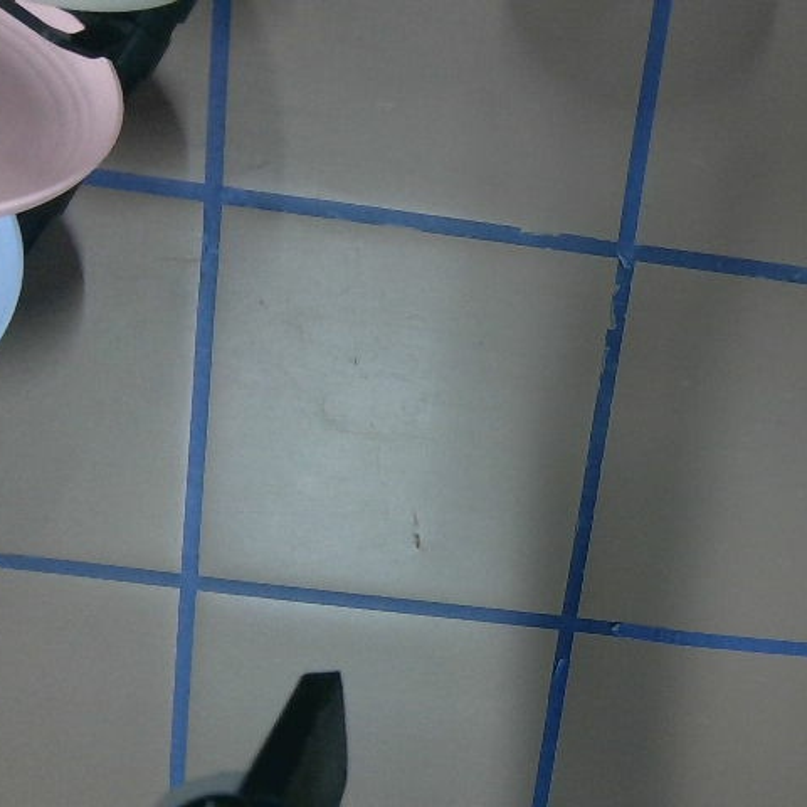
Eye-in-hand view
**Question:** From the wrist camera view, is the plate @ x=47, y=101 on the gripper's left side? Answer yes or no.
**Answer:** Yes

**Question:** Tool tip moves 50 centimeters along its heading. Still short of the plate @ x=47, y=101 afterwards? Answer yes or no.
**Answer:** No

